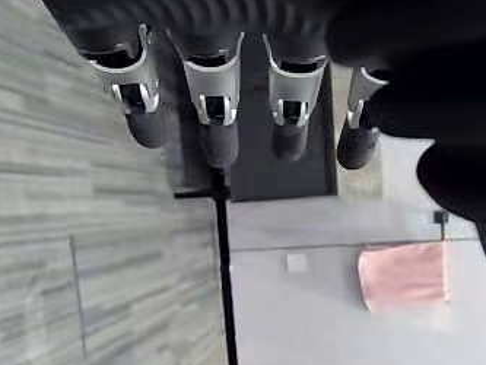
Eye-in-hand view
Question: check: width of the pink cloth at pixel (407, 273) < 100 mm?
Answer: no

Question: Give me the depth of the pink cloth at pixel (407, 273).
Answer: I'd say 1.772 m.

